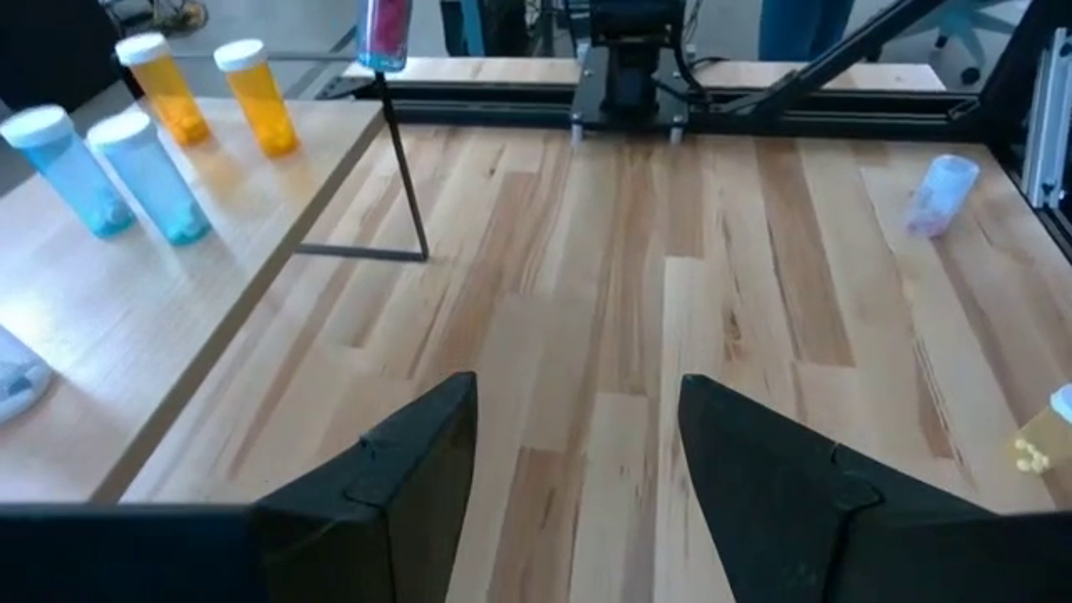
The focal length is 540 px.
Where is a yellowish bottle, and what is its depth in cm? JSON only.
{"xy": [240, 57], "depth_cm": 29.7}
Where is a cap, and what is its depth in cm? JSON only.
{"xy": [139, 49], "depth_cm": 31.3}
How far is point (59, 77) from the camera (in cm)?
255.1
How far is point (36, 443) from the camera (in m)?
0.203
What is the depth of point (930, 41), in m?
2.488
